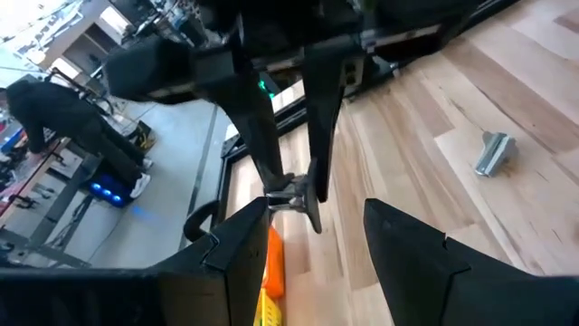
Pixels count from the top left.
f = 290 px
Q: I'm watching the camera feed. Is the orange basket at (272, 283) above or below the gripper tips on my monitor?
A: below
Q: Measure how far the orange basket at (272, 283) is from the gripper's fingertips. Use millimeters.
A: 316
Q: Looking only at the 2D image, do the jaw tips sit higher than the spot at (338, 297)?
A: yes
